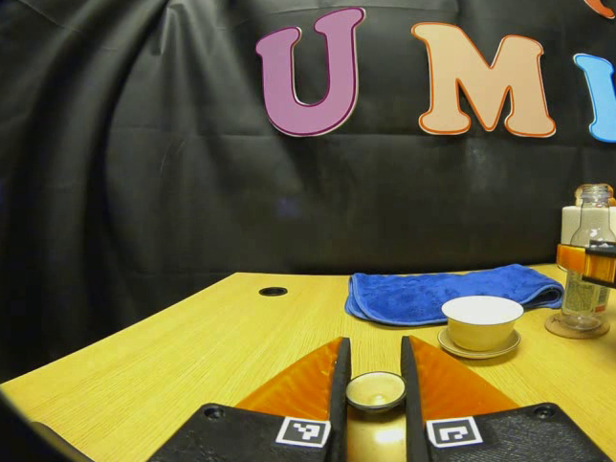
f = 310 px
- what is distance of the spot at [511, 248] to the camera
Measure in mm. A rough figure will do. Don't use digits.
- five hundred seventy-eight millimetres
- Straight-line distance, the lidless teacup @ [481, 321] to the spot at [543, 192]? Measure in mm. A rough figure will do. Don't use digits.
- five hundred millimetres
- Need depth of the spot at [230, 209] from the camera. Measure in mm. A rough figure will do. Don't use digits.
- six hundred ninety-nine millimetres
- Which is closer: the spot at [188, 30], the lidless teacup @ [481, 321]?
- the lidless teacup @ [481, 321]
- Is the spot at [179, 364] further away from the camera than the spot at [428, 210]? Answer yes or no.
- no
